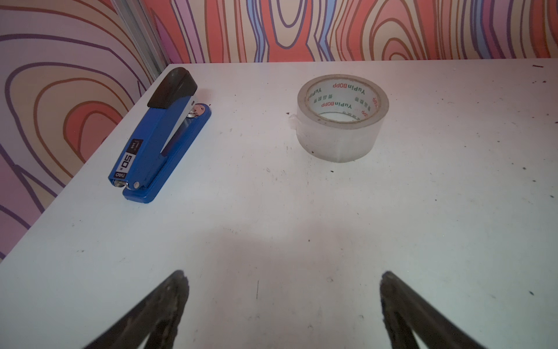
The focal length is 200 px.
**Pixel (99, 229) is how far from the camera? (Unit: centimeters)**
18.6cm.

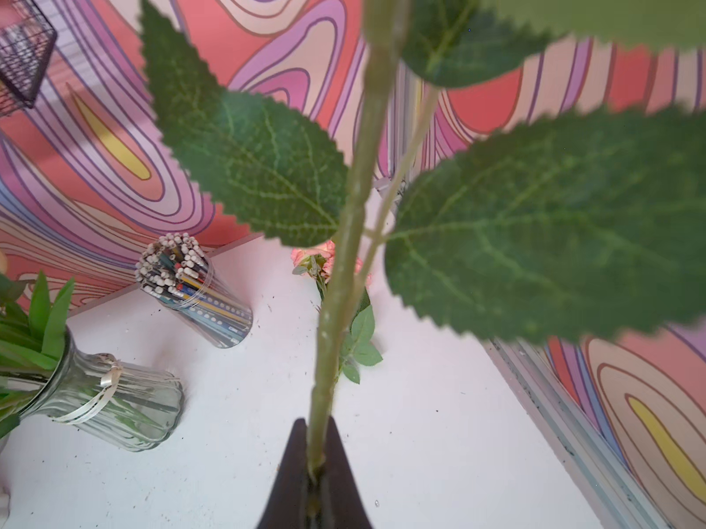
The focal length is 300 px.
**Pixel (67, 232) is how far from the camera? (Unit: centimeters)**
46.9cm.

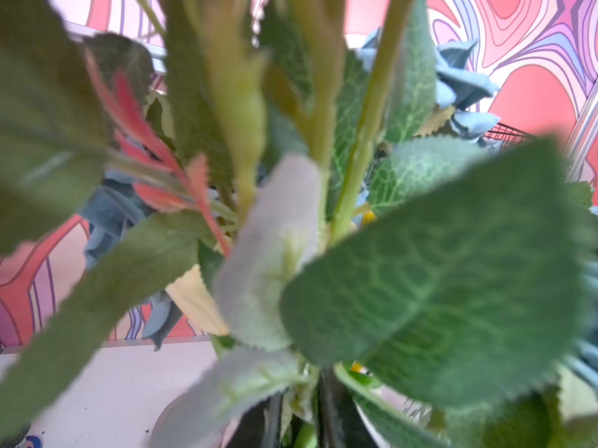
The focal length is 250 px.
**Pixel (261, 389) is how far from the camera? (Unit: centimeters)**
7.0cm.

